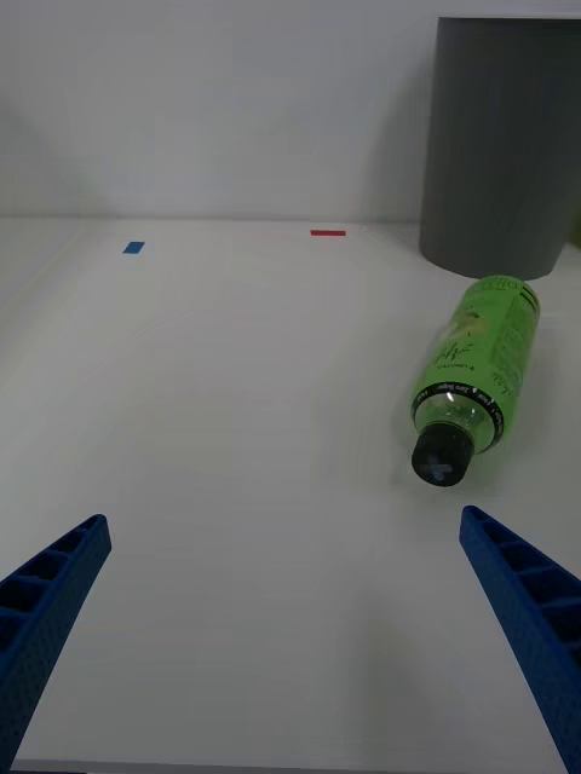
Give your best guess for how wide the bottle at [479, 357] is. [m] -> About 0.058 metres.
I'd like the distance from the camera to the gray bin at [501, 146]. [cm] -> About 43.4 centimetres.
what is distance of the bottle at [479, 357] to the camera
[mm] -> About 292 millimetres.
